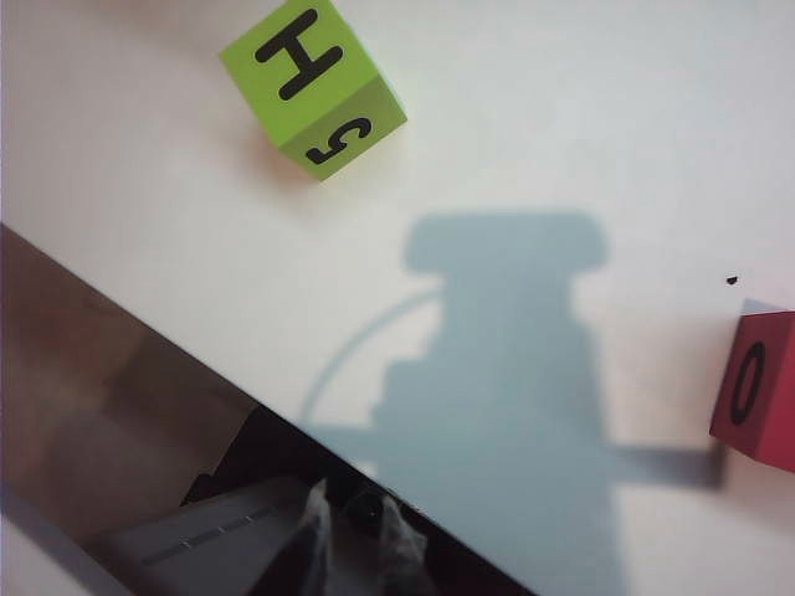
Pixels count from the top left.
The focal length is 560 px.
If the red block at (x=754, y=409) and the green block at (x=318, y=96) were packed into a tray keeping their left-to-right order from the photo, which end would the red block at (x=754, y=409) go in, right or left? right
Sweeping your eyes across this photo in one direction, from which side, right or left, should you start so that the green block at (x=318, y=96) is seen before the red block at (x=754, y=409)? left
